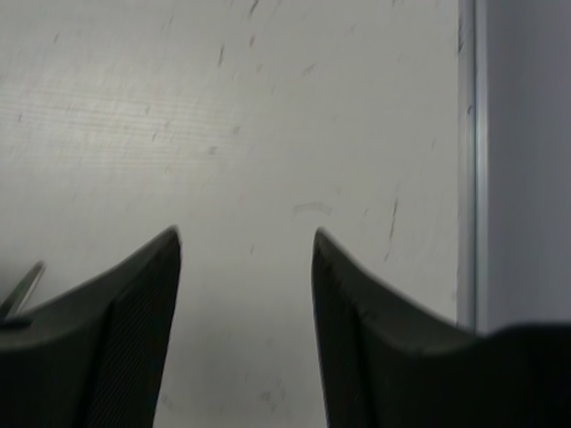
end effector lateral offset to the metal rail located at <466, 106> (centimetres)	16.4 to the right
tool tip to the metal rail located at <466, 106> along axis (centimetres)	20.8
